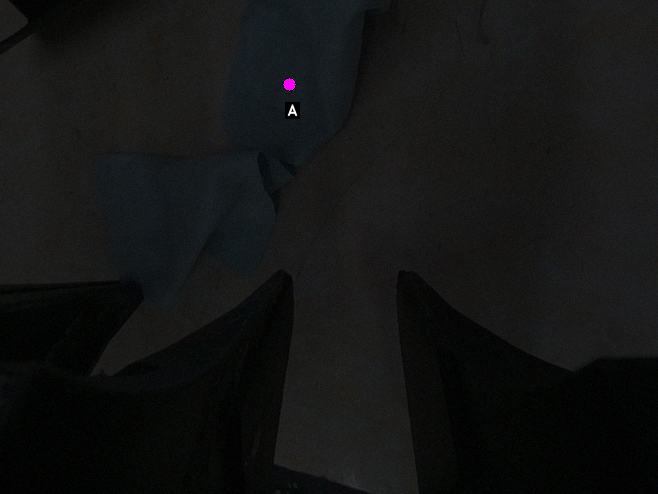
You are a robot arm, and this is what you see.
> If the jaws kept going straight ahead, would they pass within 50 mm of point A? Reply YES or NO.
YES.
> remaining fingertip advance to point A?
83 mm.
